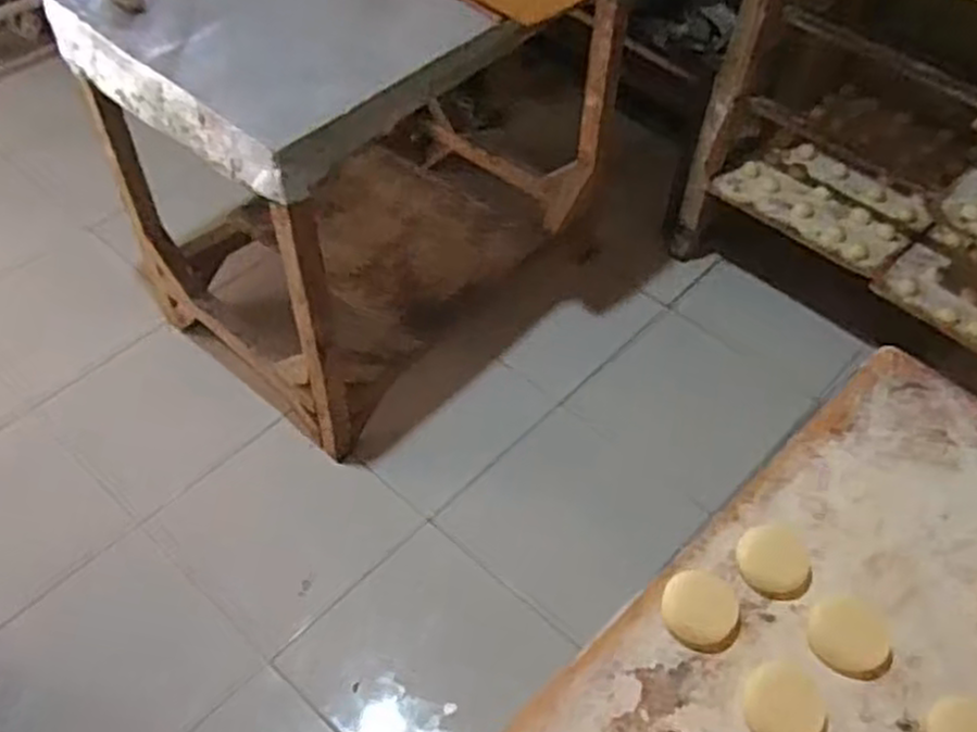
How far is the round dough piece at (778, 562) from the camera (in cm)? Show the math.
Opposite edges: (735, 562), (811, 562)
Physical size ≈ 5.1 cm
Size in pixels = 811 - 735 = 76 px
Focal length ≈ 830 px
Distance = focal length · physical size / size in pixels = 830 · 5.1 / 76 = 55.7 cm
